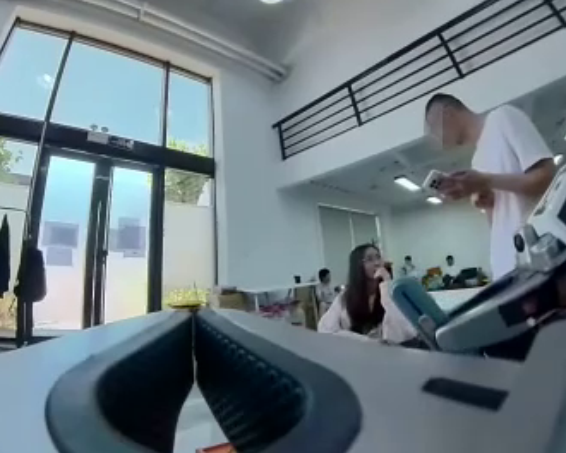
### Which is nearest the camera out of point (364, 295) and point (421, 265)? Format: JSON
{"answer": "point (364, 295)"}

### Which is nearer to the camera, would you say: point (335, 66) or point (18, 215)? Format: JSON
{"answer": "point (18, 215)"}

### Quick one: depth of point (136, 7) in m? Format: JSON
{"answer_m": 2.35}

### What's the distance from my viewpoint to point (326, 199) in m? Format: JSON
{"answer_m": 5.46}

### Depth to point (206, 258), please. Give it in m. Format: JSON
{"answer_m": 3.55}

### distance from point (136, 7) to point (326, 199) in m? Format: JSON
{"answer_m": 4.78}

